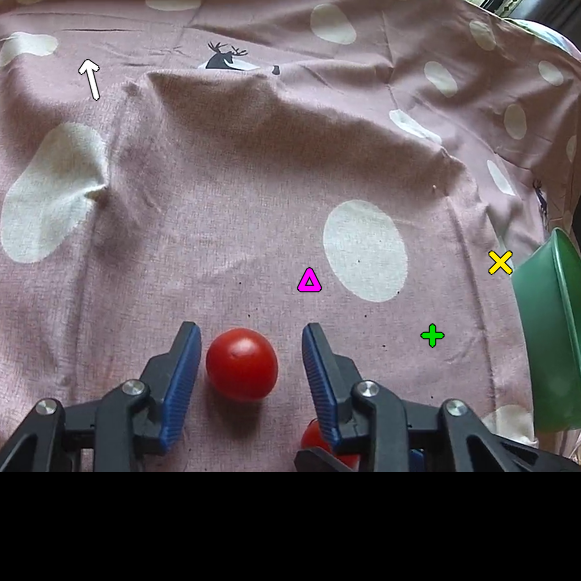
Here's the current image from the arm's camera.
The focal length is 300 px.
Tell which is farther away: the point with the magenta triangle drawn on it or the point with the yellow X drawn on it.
the point with the yellow X drawn on it
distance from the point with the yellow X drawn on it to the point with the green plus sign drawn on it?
9.4 centimeters
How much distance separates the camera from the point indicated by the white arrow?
17.2 centimeters
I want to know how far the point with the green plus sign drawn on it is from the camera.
17.8 centimeters
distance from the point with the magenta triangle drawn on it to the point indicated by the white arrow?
23.5 centimeters
